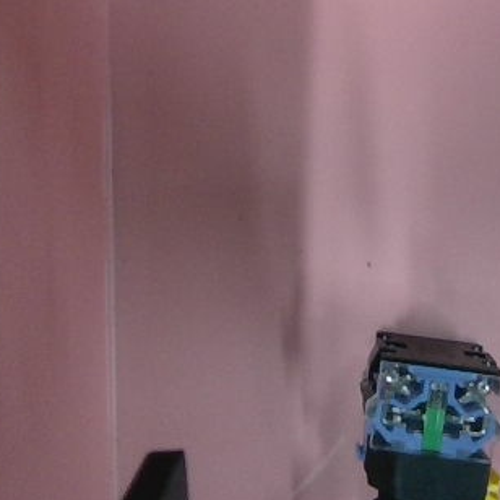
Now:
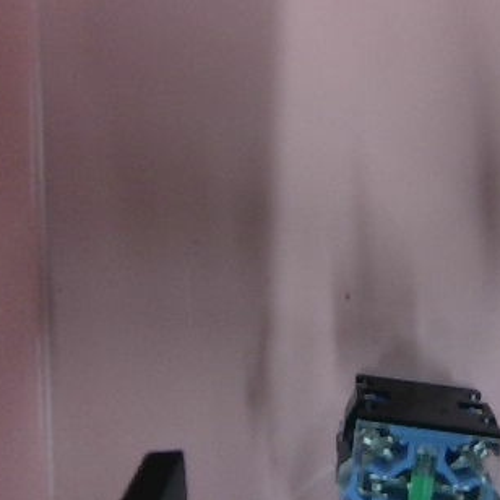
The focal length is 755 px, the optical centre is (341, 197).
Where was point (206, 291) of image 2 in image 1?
[250, 261]
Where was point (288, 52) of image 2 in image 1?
[319, 59]
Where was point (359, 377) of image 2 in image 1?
[380, 333]
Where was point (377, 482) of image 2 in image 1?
[397, 414]
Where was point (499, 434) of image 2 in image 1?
[498, 372]
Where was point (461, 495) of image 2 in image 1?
[468, 425]
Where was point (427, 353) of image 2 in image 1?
[437, 313]
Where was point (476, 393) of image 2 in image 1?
[479, 346]
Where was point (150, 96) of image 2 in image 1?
[203, 96]
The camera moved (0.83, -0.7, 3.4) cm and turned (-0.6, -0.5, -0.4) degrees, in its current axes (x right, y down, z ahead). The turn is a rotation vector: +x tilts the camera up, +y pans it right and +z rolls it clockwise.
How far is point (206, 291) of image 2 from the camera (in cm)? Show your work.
In image 1: (250, 261)
Lens distortion: small
With the camera's turn undone = (250, 261) rotated by (0.6, 0.5, 0.4) degrees = (256, 252)
Disparity in x = 256 - 206 = 50 px
Pixels from centre = 256 - 341 = -85 px
Depth = (focal length × move right - pixels from centre × move ahead) / disparity = (755 × 0.83 - (-85) × 3.4) / 50 = (626.65 - (-289)) / 50 = 915.65 / 50 = 18.3 cm
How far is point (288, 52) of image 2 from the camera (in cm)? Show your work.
In image 1: (319, 59)
Lens distortion: small
With the camera's turn undone = (319, 59) rotated by (0.6, 0.5, 0.4) degrees = (327, 51)
Disparity in x = 327 - 288 = 39 px
Pixels from centre = 327 - 341 = -14 px
Depth = (focal length × move right - pixels from centre × move ahead) / disparity = (755 × 0.83 - (-14) × 3.4) / 39 = (626.65 - (-47.6)) / 39 = 674.25 / 39 = 17.3 cm
